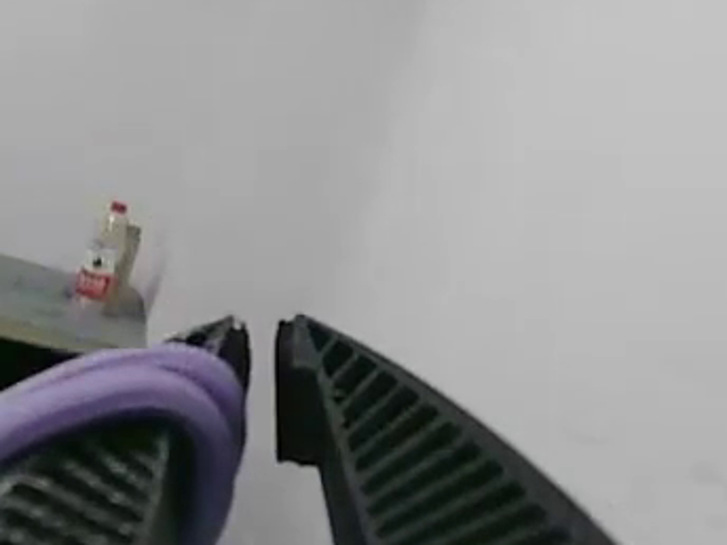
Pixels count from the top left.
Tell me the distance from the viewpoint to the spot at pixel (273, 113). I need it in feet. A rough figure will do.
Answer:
Around 6 ft.
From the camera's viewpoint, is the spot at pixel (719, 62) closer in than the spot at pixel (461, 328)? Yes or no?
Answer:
Yes.
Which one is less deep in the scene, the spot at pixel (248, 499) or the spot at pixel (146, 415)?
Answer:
The spot at pixel (146, 415).
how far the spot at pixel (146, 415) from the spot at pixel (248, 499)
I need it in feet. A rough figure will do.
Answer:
Around 5 ft.
